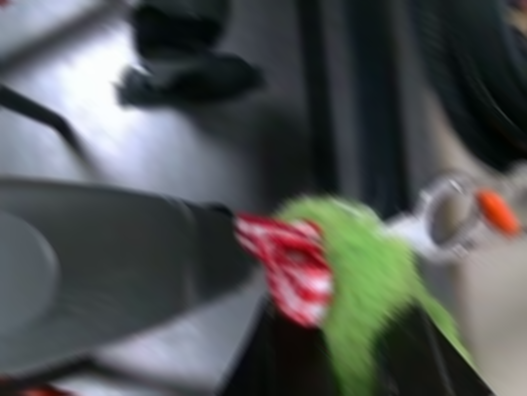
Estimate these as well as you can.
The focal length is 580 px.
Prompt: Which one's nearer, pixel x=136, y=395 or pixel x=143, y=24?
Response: Pixel x=143, y=24.

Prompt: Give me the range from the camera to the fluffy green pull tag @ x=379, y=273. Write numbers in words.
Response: Eight centimetres.

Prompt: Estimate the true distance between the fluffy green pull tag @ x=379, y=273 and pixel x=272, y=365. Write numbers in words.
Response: Two centimetres.

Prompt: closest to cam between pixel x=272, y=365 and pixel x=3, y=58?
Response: Pixel x=272, y=365.

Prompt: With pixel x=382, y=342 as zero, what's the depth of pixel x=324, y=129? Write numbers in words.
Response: Seventy-nine centimetres.

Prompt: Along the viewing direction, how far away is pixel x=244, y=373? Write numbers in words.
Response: Seven centimetres.

